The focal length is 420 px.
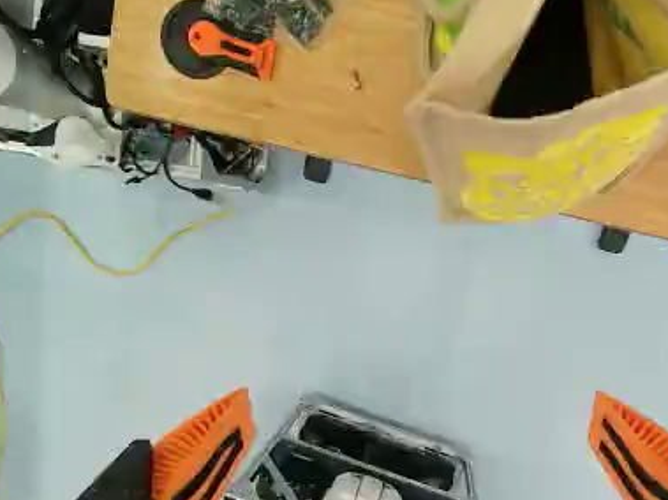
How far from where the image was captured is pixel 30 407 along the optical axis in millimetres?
1579

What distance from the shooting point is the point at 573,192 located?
379 mm

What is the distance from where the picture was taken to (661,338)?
1.09 m

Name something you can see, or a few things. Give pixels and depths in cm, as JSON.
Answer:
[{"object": "bag", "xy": [547, 169], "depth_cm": 29.4}, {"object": "tabletop", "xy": [351, 124], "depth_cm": 57.1}]

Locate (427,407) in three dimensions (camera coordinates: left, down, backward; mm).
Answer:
(-292, 501, -1266)

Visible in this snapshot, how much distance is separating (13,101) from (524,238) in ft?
3.73

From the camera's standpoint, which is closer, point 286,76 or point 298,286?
point 286,76

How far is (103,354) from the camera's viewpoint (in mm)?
1503

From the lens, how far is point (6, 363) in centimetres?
158.7

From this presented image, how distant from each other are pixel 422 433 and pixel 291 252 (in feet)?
2.31

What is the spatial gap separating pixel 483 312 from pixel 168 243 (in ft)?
3.23

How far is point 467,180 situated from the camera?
34.4cm

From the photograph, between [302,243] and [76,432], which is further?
[76,432]

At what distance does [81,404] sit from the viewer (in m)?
1.53

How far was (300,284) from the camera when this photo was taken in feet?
4.39

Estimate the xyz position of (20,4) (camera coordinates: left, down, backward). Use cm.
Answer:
(56.0, -44.1, -94.7)

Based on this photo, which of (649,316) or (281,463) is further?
(649,316)

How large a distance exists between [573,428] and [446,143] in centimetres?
128.4
